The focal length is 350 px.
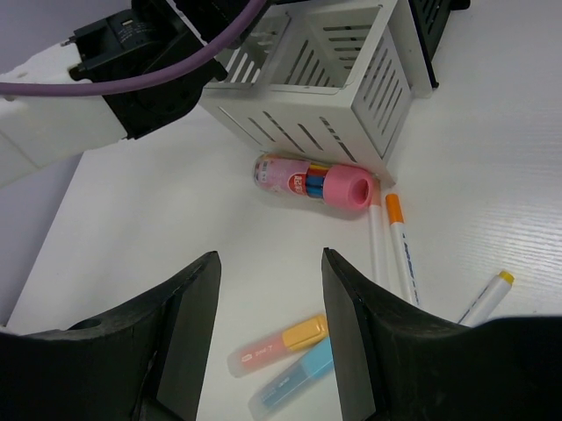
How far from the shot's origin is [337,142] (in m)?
0.301

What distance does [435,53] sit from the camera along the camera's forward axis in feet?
1.199

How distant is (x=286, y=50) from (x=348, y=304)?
262mm

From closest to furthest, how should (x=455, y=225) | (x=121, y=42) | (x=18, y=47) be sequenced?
(x=121, y=42) → (x=455, y=225) → (x=18, y=47)

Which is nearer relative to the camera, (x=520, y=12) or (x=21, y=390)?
(x=21, y=390)

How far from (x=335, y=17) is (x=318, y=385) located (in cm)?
32.1

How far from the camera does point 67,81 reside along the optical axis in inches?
8.23

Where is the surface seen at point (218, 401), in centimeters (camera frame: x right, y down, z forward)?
(-6.8, 19.9, 36.3)

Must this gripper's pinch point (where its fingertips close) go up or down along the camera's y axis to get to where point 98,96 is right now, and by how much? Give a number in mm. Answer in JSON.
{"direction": "up", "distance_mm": 92}

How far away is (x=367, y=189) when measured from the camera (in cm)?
33.3

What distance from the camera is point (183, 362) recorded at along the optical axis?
3.62 inches

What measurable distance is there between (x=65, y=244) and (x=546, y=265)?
0.719 meters

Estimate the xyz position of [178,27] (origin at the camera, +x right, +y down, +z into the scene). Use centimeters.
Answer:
(-6.5, -11.6, 21.4)

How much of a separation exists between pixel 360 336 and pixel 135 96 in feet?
0.699

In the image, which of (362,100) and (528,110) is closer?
(362,100)

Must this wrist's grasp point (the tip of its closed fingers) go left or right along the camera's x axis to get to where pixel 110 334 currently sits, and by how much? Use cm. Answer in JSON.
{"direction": "left", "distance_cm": 2.6}

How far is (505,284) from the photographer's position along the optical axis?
0.853 feet

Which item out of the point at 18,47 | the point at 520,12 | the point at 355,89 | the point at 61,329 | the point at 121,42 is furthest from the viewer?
the point at 18,47

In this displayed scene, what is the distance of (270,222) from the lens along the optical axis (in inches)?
16.06

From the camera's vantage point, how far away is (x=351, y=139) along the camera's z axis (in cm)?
28.6

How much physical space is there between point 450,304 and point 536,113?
18.0 centimetres

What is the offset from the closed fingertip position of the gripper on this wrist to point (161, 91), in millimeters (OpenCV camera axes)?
(-75, -100, 80)

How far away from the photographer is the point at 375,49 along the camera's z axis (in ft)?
0.802

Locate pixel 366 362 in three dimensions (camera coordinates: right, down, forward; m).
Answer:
(0.017, 0.030, 0.070)

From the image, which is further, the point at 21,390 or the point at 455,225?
the point at 455,225

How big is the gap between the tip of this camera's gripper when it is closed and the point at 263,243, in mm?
255
